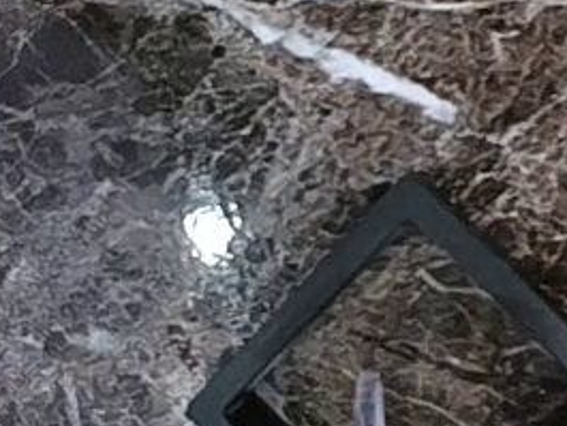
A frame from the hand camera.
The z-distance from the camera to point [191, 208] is 169 millimetres.
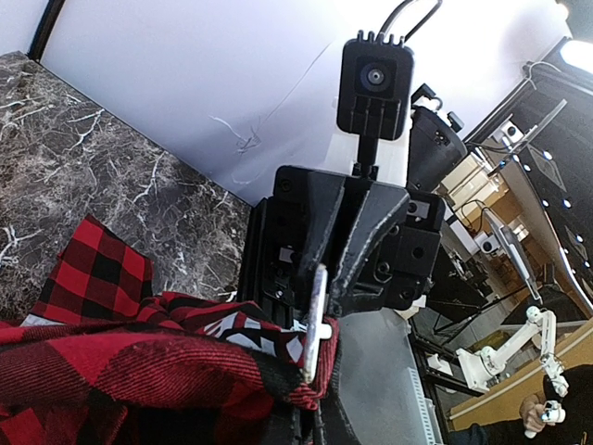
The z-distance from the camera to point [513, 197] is 4342 millimetres.
